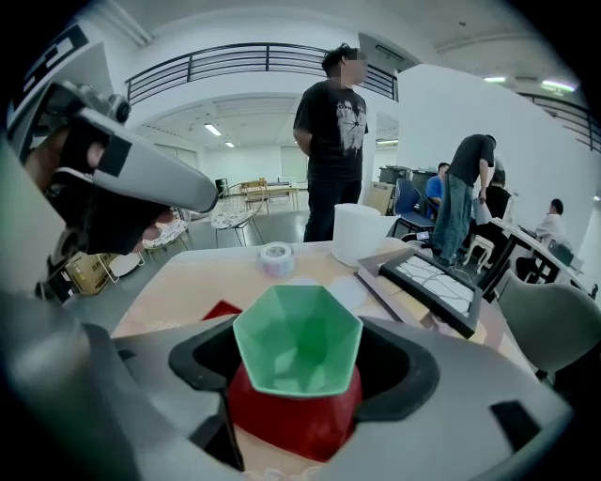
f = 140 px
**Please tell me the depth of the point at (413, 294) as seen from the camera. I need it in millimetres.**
152

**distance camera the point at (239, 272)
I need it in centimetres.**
24.7

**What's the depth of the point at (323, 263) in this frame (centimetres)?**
27.6

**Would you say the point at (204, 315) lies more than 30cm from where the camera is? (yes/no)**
no

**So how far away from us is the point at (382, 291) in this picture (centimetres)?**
18.0

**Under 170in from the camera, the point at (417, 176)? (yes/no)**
yes

